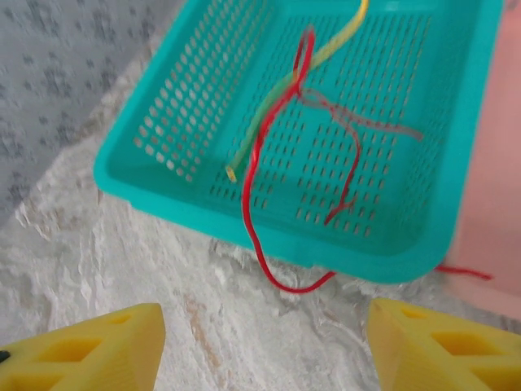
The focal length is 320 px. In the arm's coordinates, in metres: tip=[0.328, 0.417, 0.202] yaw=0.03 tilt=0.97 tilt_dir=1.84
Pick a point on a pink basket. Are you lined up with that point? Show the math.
Pink basket: pixel (487, 240)
Spot straight below the gripper: (342, 343)
Gap right in the picture ≈ 0.117 m
Gap up in the picture ≈ 0.067 m
Picture right, in the arm's axes = (cos(yaw), sin(yaw)) = (cos(0.03), sin(0.03)) = (1.000, 0.030)
Picture up, in the arm's axes = (-sin(yaw), cos(yaw)) = (-0.030, 1.000)
Move = gap right × picture right + gap up × picture up = 0.117 × (1.000, 0.030) + 0.067 × (-0.030, 1.000) = (0.115, 0.071) m
Target = tip + move = (0.328, 0.417) + (0.115, 0.071) = (0.443, 0.488) m
Distance to move = √(0.115² + 0.071²) = 0.135 m
Lined up (within 0.02 m)? 0.135 ≥ 0.02, so no
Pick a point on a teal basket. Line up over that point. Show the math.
Teal basket: pixel (411, 69)
Spot straight below the gripper: (342, 343)
Gap right in the picture ≈ 0.101 m
Gap up in the picture ≈ 0.245 m
Picture right, in the arm's axes = (cos(yaw), sin(yaw)) = (cos(0.03), sin(0.03)) = (1.000, 0.030)
Picture up, in the arm's axes = (-sin(yaw), cos(yaw)) = (-0.030, 1.000)
Move = gap right × picture right + gap up × picture up = 0.101 × (1.000, 0.030) + 0.245 × (-0.030, 1.000) = (0.094, 0.248) m
Target = tip + move = (0.328, 0.417) + (0.094, 0.248) = (0.422, 0.665) m
Distance to move = √(0.094² + 0.248²) = 0.265 m
Lined up already (within 0.02 m)? 0.265 ≥ 0.02, so no
